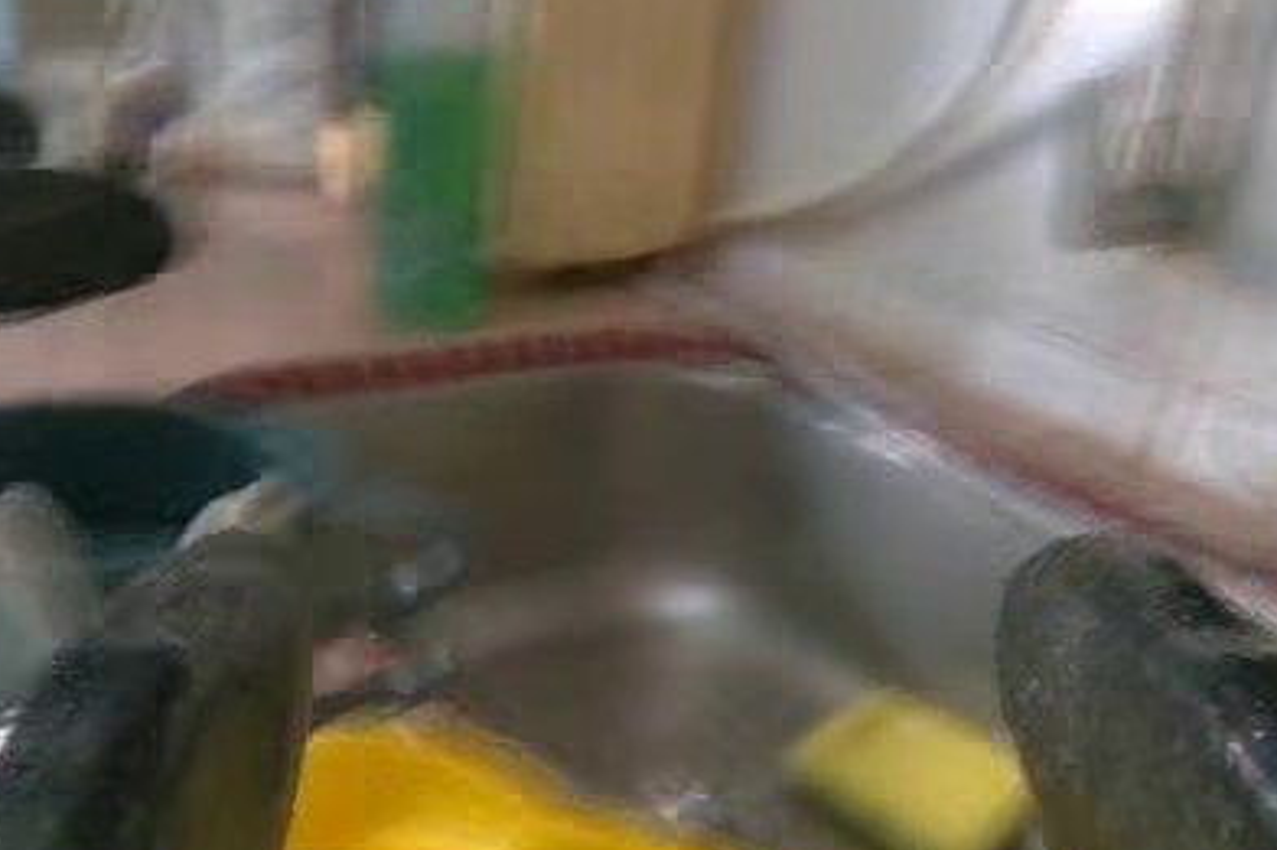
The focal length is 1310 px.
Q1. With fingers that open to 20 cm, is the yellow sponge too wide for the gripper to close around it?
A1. nope

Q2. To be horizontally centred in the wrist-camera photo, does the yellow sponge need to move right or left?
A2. left

